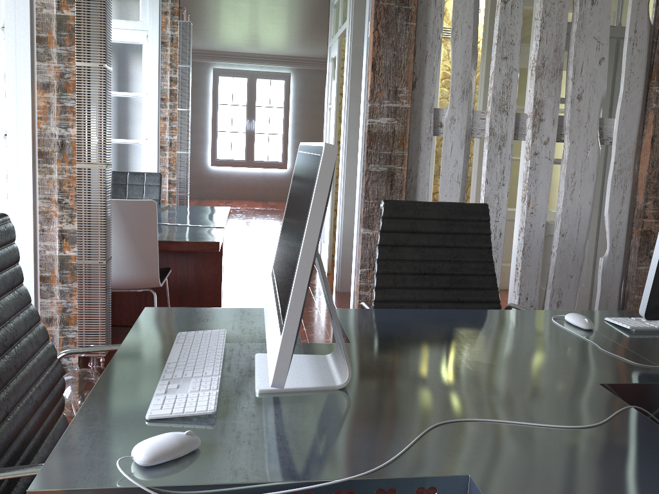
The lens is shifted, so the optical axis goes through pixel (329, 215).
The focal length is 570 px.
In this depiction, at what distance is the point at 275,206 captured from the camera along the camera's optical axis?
11.0 metres

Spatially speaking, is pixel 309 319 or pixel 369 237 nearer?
pixel 369 237

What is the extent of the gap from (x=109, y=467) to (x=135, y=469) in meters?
0.04

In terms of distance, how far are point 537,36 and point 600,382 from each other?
170cm

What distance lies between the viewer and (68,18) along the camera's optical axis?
223 centimetres

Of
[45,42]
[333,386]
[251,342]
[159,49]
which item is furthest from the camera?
[159,49]

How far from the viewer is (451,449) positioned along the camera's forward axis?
3.03 ft

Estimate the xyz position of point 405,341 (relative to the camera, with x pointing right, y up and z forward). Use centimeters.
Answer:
(19, -32, 143)

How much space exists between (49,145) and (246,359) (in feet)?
4.95

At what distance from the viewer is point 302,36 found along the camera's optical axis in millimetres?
9465

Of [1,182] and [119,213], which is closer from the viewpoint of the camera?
[1,182]

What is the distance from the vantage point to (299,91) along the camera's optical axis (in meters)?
11.9

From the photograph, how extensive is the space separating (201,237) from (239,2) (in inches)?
197

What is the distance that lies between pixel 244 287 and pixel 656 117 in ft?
10.8

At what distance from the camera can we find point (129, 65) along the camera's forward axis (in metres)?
5.56

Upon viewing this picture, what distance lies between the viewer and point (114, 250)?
2.76 meters

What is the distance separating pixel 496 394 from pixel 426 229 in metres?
1.03

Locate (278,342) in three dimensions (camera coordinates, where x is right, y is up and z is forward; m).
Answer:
(-0.09, -0.22, 0.96)

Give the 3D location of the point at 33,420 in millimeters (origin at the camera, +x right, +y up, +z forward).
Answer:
(-631, -439, 1215)

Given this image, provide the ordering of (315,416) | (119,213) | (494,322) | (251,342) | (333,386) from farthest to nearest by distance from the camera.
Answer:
1. (119,213)
2. (494,322)
3. (251,342)
4. (333,386)
5. (315,416)

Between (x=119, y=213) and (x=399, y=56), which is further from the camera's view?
(x=119, y=213)

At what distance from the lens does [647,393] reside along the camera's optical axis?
124 cm

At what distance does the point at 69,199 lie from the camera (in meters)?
2.32
